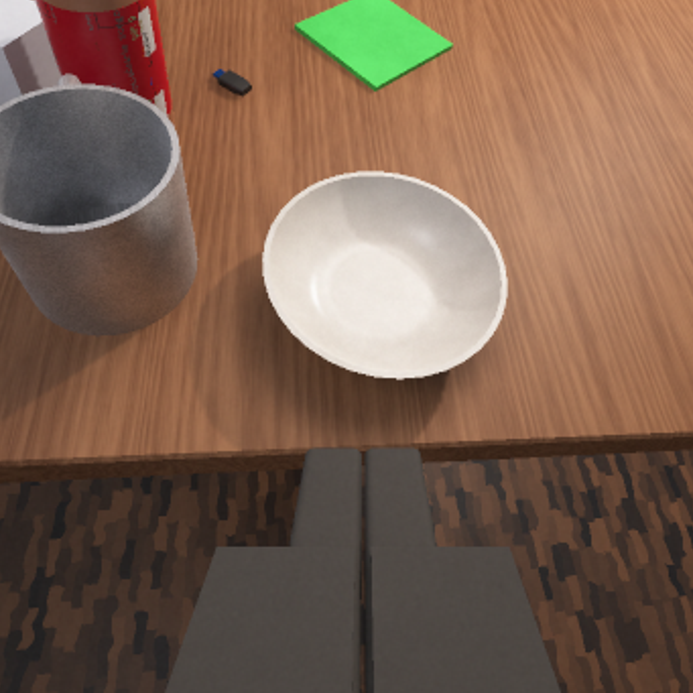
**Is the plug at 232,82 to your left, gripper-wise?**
yes

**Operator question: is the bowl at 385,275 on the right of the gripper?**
yes

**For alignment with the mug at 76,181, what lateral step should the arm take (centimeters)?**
left: 14.9

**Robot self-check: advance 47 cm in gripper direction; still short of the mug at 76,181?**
no

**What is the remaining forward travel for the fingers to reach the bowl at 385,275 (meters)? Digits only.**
0.204

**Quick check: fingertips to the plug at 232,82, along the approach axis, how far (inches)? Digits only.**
11.7

